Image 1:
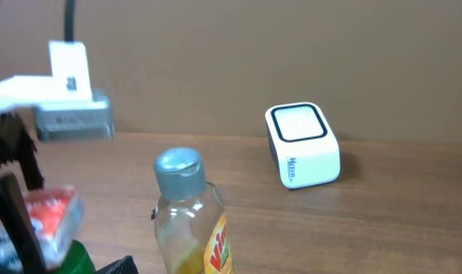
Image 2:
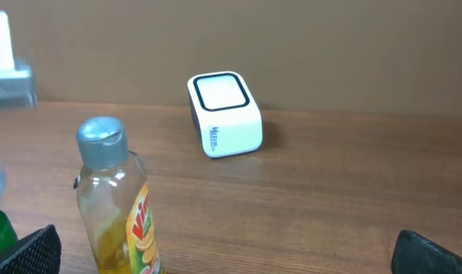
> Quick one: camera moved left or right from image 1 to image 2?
Right
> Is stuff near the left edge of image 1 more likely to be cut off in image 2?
Yes
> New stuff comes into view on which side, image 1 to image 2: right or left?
Right
